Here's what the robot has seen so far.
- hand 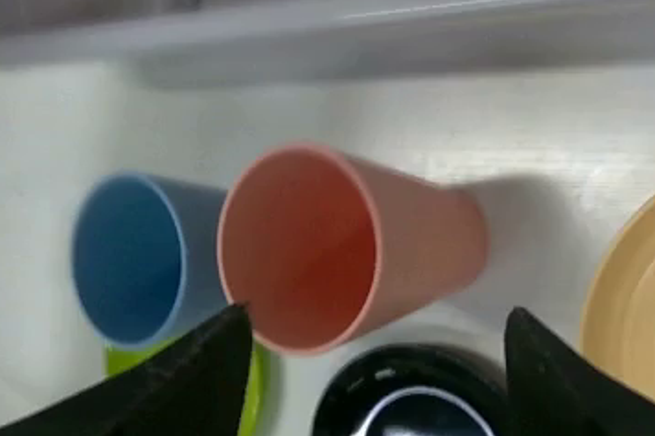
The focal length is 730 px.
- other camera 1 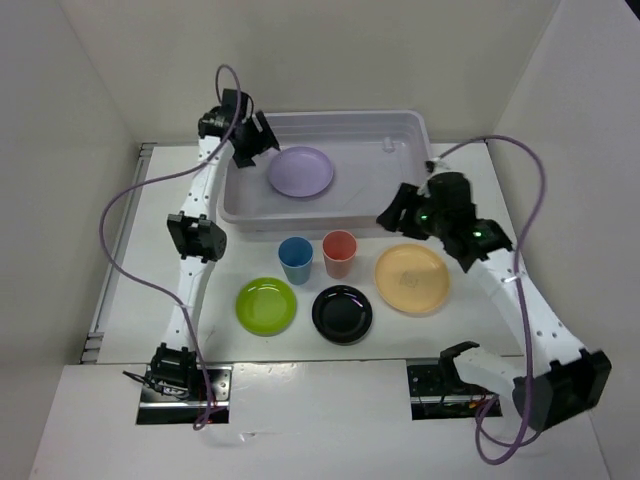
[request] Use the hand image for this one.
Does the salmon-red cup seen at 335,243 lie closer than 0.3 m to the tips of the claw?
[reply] yes
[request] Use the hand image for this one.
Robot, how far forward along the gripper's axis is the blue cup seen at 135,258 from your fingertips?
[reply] 0.159 m
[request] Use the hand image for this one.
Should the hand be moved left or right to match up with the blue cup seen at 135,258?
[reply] left
